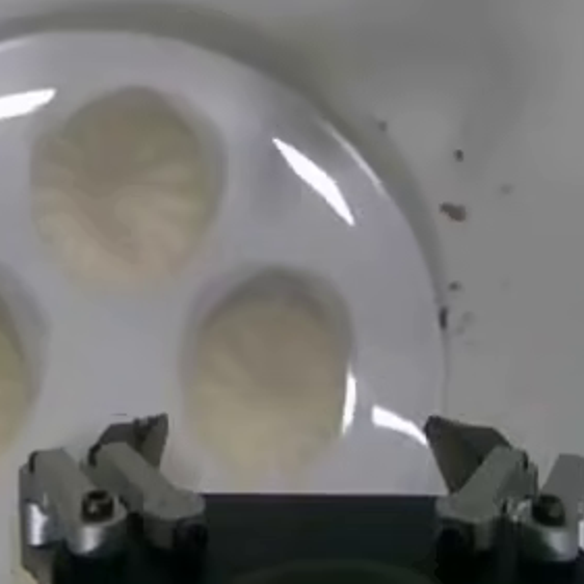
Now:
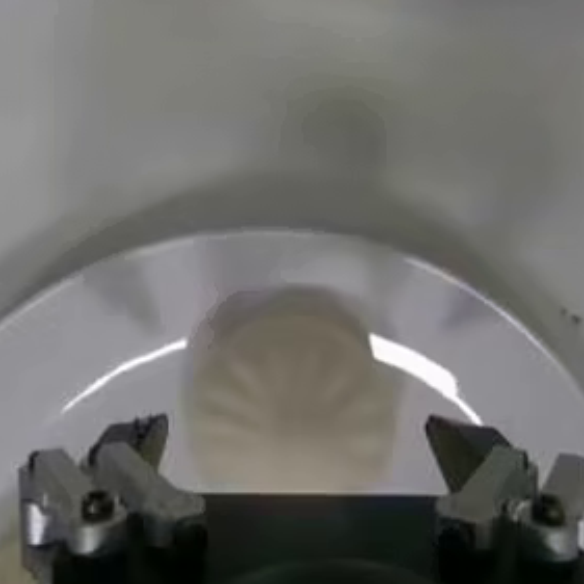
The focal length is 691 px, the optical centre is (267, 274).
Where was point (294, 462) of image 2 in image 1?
[133, 248]
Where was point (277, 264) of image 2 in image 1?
[108, 71]
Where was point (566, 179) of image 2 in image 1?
[371, 1]
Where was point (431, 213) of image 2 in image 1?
[250, 30]
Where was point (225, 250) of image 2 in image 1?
[59, 56]
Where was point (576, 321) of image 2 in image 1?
[382, 126]
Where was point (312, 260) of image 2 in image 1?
[140, 67]
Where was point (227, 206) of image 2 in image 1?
[64, 23]
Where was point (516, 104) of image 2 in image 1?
out of view
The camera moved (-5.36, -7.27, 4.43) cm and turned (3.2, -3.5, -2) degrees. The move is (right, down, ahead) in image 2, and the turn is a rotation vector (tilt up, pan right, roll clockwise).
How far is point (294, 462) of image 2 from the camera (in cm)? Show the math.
Match in image 1: (133, 248)
Lens distortion: small
With the camera's turn undone = (133, 248) rotated by (-3.2, 3.5, 2) degrees = (177, 283)
Disparity in y = 283 - 462 = -179 px
Pixels from centre = 283 - 274 = 9 px
Depth = (focal length * move down - pixels from centre * move ahead) / disparity = (691 * (-7.27) - 9 * 4.43) / (-179) = (-5023.57 - 39.87) / (-179) = -5063.44 / (-179) = 28.3 cm
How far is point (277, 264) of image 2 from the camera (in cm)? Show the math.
Match in image 1: (108, 71)
Lens distortion: small
With the camera's turn undone = (108, 71) rotated by (-3.2, 3.5, 2) degrees = (160, 110)
Disparity in y = 110 - 264 = -154 px
Pixels from centre = 110 - 274 = -164 px
Depth = (focal length * move down - pixels from centre * move ahead) / disparity = (691 * (-7.27) - (-164) * 4.43) / (-154) = (-5023.57 - (-726.52)) / (-154) = -4297.05 / (-154) = 27.9 cm
